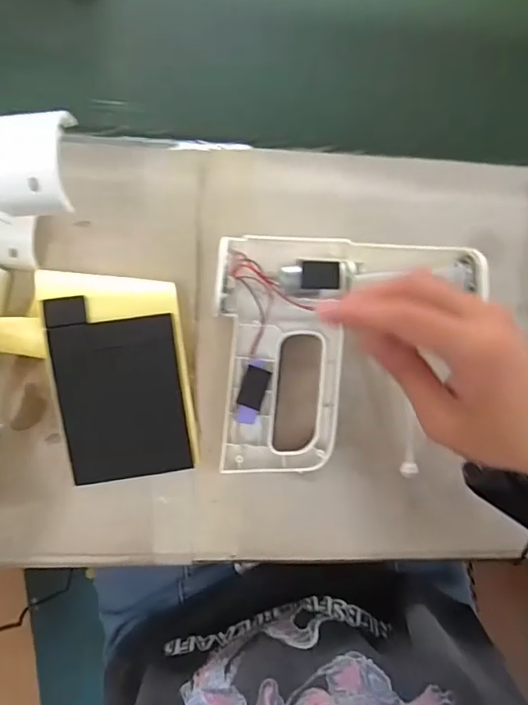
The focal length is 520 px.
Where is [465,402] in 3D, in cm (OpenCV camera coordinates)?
(10.2, 2.5, 26.3)

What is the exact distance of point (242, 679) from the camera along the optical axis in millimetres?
374

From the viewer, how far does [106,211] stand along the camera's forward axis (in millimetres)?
433

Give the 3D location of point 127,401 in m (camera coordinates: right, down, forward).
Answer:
(-0.104, 0.037, 0.396)

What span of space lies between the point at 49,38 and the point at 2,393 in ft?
1.128

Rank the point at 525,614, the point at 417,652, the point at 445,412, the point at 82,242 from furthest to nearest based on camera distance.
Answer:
the point at 525,614
the point at 82,242
the point at 417,652
the point at 445,412

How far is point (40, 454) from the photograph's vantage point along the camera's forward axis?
40.1 cm

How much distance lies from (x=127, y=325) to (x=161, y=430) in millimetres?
85

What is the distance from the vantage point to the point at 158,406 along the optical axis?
0.401 meters

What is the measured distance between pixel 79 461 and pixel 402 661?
27.9 cm

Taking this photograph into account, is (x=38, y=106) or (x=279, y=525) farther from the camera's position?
(x=38, y=106)

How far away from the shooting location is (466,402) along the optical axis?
26.2 cm

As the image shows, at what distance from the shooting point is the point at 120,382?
39.3 cm

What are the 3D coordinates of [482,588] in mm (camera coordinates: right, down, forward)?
(369, 398, 880)

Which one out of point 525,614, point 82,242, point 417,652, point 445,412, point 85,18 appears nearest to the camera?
point 445,412

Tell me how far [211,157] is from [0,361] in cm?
23.9

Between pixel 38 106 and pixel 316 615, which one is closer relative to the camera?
pixel 316 615

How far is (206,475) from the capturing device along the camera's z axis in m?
0.413

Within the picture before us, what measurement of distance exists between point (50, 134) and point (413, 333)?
224 mm

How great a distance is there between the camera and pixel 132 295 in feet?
1.280

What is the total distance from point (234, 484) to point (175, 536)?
0.193 feet

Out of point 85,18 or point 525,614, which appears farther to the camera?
point 525,614

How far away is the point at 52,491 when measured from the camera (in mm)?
398
